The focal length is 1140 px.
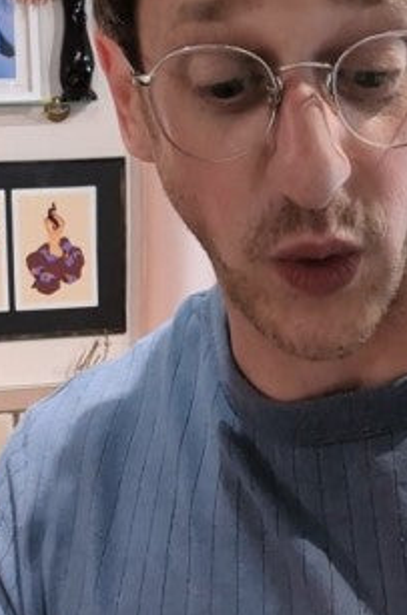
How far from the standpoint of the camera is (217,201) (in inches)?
34.2

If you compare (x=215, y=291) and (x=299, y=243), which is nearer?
(x=299, y=243)

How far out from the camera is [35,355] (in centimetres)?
354

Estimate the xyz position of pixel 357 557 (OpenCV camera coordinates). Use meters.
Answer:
(0.11, 0.18, 0.83)

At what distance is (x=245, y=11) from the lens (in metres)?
0.80

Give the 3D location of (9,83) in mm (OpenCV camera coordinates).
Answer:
(-566, -657, 3371)

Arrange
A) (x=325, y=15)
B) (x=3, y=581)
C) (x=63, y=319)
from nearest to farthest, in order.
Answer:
(x=325, y=15) < (x=3, y=581) < (x=63, y=319)

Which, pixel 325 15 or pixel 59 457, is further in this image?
pixel 59 457

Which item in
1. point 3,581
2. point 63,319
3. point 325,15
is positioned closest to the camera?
point 325,15

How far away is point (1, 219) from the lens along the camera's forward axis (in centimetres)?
345

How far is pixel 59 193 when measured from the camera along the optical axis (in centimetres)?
346

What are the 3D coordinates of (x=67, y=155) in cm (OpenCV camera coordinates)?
(-41, -46, 347)

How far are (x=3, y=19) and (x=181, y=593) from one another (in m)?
2.74

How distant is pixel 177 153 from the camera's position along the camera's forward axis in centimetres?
89

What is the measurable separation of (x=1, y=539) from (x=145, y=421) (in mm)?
155

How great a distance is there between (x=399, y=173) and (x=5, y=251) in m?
2.74

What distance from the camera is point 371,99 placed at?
822 millimetres

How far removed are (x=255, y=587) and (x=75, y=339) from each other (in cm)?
273

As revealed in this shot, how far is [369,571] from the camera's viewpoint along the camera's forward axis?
32.4 inches

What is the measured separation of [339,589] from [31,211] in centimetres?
275

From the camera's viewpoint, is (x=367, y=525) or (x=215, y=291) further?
(x=215, y=291)

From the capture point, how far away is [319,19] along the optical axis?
80 cm

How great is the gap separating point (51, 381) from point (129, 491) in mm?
2638
